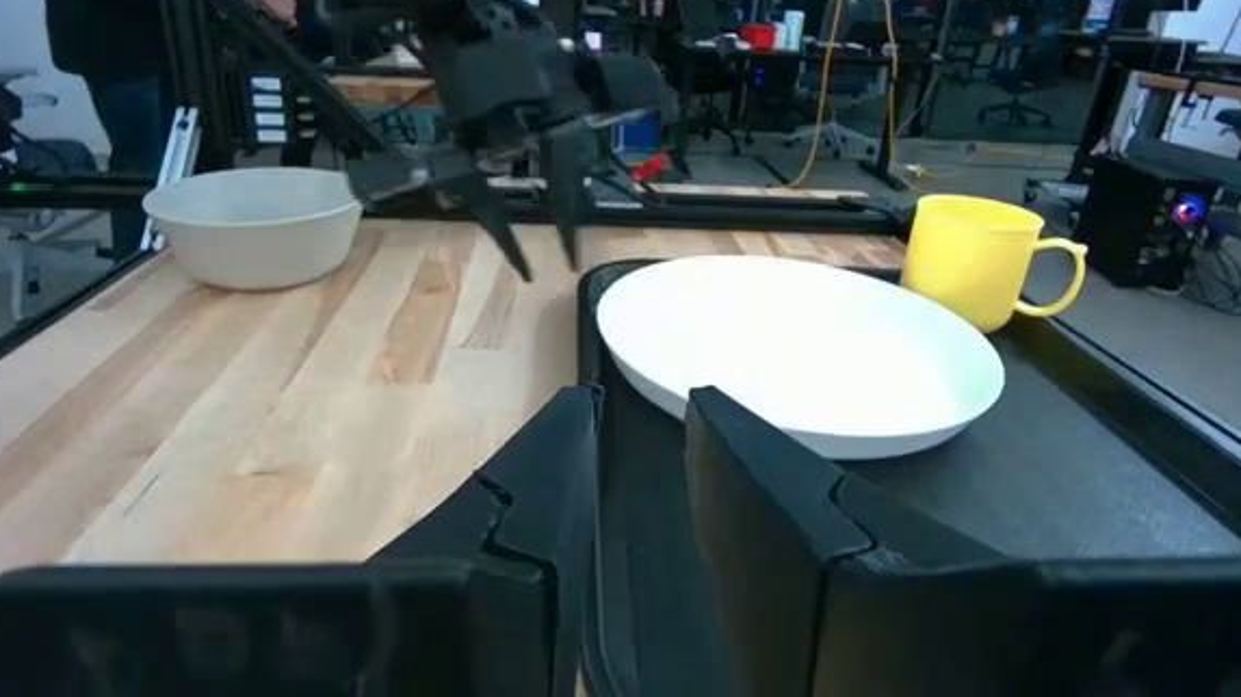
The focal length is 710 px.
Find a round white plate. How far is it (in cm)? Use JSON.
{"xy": [858, 364], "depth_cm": 46.6}
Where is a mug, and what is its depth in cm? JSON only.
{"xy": [973, 239], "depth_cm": 49.3}
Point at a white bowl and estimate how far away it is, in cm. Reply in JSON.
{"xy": [267, 234], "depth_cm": 51.1}
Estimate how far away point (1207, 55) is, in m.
3.012
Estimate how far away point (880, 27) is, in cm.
378.8
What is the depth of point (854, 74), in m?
3.799
